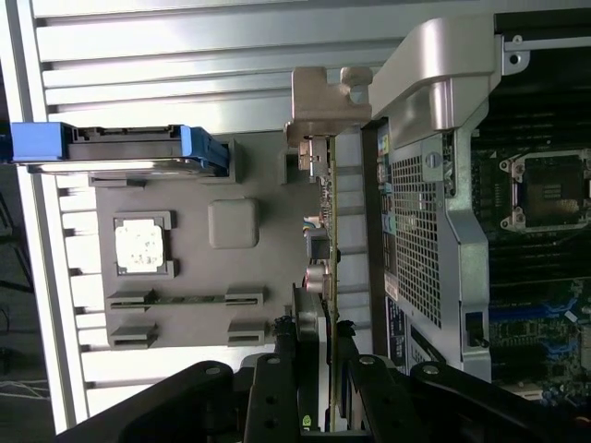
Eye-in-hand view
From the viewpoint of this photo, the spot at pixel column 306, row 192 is 35.6 cm away.
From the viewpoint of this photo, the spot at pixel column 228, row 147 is 31.1 cm away.
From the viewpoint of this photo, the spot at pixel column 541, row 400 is 36.3 cm away.
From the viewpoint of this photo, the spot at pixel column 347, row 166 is 35.7 cm away.
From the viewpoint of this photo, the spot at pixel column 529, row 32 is 18.6 cm away.
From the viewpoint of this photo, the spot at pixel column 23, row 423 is 130.5 cm away.
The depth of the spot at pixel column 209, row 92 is 34.9 cm.
